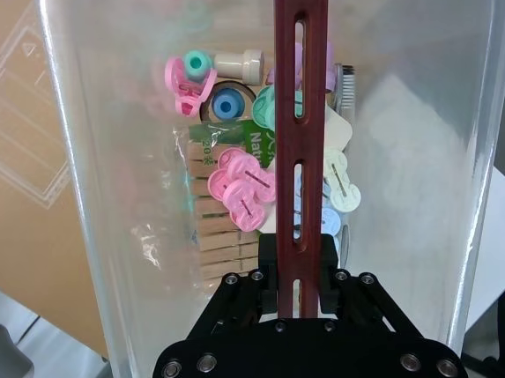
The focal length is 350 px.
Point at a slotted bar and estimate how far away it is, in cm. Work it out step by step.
Location: (298, 136)
Edge pixels: (277, 157), (323, 157)
Apparent size = 323 − 277 = 46 px
Physical size ≈ 2.0 cm
Distance from the camera = focal length × physical size / apparent size = 350 × 2.0 / 46 = 15.2 cm
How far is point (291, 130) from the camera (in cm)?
14.4
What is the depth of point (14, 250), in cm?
44.7
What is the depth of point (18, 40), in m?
0.398
